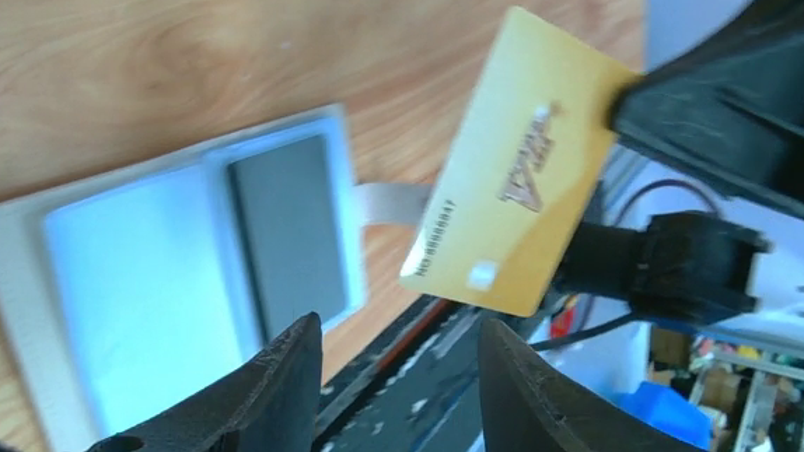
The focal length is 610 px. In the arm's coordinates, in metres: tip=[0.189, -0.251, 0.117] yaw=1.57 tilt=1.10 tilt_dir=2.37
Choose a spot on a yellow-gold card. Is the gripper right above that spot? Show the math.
Yellow-gold card: pixel (535, 137)
Where the gripper would land: (161, 269)
Offset right in the image: about 0.054 m
Offset up in the image: about 0.046 m
Image right, in the arm's axes = (cos(yaw), sin(yaw)) = (cos(1.57), sin(1.57)) = (0.001, 1.000)
Image up, in the arm's axes = (-sin(yaw), cos(yaw)) = (-1.000, 0.001)
Move = offset right * image right + offset up * image up = 0.054 * (0.001, 1.000) + 0.046 * (-1.000, 0.001) = (-0.046, 0.054) m
New position = tip + move = (0.189, -0.251) + (-0.046, 0.054) = (0.143, -0.197) m
Length of the move = sqrt((-0.046)^2 + 0.054^2) = 0.071 m
Lined up (within 0.02 m)? 0.071 >= 0.02, so no
